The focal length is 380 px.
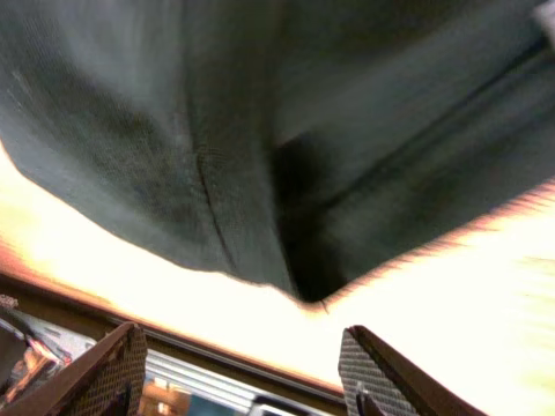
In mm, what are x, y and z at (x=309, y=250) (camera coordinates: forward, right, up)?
(187, 15, -21)

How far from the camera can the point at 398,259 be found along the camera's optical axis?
0.178m

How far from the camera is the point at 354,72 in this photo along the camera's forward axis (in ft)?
0.391

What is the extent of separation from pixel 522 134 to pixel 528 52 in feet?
0.088

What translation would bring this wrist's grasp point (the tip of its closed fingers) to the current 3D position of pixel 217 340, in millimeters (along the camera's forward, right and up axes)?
(187, -36, -66)

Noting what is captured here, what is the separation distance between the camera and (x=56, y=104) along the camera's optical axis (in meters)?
0.162

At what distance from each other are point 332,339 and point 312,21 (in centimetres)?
19.0

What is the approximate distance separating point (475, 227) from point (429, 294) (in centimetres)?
4.8

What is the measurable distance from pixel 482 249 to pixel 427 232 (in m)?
0.023

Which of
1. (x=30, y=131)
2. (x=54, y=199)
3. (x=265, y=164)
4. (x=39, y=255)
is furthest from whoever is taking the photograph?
(x=39, y=255)

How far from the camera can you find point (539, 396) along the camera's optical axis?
0.224 meters

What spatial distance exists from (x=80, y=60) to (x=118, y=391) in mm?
129

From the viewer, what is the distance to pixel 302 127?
0.141 meters

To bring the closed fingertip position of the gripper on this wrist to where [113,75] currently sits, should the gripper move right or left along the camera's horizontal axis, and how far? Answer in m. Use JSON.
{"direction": "left", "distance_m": 0.057}

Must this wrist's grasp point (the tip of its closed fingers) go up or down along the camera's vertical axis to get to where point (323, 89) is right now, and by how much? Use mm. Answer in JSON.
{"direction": "up", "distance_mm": 74}

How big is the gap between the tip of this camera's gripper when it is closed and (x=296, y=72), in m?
0.084

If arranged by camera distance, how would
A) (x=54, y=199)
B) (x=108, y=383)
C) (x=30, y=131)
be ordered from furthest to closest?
(x=54, y=199) > (x=30, y=131) > (x=108, y=383)

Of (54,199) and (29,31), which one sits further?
(54,199)

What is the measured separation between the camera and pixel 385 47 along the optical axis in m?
0.112

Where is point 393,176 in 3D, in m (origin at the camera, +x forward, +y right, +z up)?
(0.147, 0.044, 0.012)

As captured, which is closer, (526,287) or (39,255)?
(526,287)

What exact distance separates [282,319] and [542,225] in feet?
0.479

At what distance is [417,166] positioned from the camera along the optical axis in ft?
0.467

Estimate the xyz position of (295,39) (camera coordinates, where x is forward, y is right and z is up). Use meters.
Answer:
(0.112, 0.005, 0.050)

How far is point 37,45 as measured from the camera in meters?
0.143

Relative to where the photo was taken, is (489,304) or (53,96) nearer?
(53,96)

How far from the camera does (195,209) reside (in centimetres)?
18.7
